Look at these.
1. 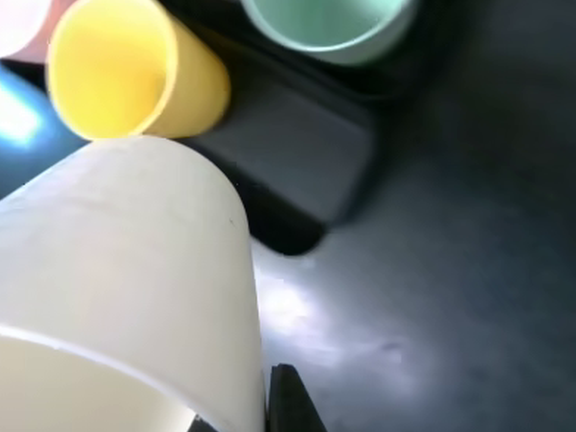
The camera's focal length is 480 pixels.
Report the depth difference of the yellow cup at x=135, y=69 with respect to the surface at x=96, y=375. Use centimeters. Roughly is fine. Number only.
16

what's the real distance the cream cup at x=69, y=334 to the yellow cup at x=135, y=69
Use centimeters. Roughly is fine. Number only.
24

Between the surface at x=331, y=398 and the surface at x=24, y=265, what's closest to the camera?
surface at x=24, y=265

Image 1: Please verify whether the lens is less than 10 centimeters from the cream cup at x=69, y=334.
Yes.

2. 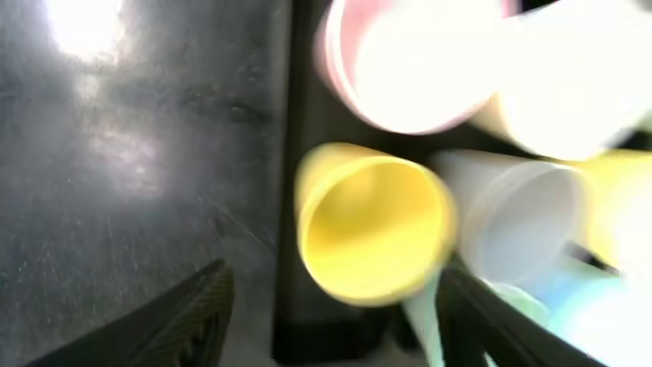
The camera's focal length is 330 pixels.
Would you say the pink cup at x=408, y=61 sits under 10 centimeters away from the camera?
No.

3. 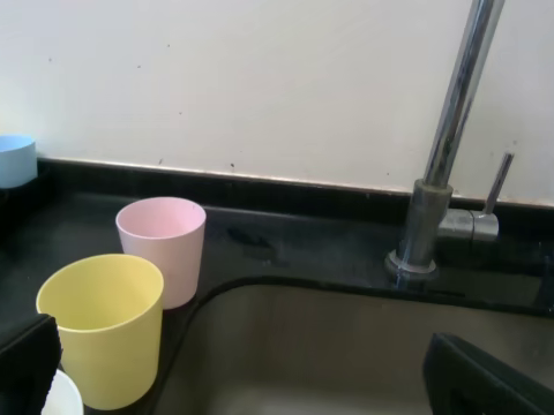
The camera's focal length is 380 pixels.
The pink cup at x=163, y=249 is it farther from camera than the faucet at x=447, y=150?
No.

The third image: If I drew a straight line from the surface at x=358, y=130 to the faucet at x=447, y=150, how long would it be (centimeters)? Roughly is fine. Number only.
13

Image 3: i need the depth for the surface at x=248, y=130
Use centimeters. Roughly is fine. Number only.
49

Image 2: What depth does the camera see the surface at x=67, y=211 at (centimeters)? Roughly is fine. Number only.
21

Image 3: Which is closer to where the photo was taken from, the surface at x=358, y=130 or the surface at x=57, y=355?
surface at x=57, y=355

